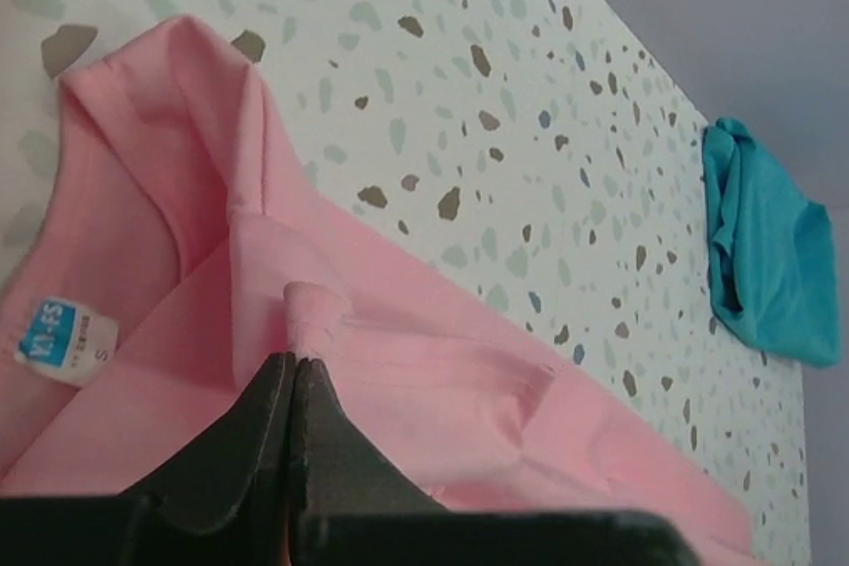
Is the end effector positioned to the left of the pink cloth at (x=190, y=231)? Write 1 for yes and 0 for no.
Answer: 0
right or left: gripper position relative to the size label at (x=71, y=340) in the photo?
Answer: right
Does pushing the gripper 0.024 m ahead make its fingertips undershoot the size label at (x=71, y=340)? Write 1 for yes and 0 for no.
Answer: 1
